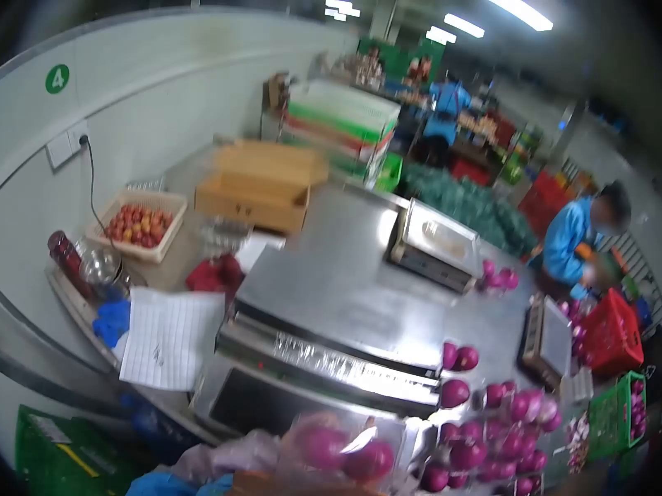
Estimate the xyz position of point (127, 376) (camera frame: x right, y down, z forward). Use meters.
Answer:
(-0.492, 0.318, 0.408)

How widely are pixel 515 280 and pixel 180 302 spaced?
1292 mm

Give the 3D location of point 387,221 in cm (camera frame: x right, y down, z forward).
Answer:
(24.8, -11.7, 109.4)

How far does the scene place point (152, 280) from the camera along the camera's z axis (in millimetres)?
602

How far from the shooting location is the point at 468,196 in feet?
7.28

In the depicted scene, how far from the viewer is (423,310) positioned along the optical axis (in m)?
0.60

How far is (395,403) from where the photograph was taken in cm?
44.9

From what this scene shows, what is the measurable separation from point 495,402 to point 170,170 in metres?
1.52

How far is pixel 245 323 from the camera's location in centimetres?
48.0

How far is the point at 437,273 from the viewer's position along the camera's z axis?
0.84 metres

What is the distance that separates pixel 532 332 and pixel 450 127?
3.08m

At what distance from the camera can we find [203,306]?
613mm

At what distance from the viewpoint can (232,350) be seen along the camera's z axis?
475mm

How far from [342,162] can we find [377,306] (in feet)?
3.38

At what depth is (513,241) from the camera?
6.426 feet

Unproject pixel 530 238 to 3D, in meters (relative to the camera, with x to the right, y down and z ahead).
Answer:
(2.194, -0.088, 2.164)

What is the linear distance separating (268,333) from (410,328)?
0.32 m

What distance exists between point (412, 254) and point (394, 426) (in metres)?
0.56
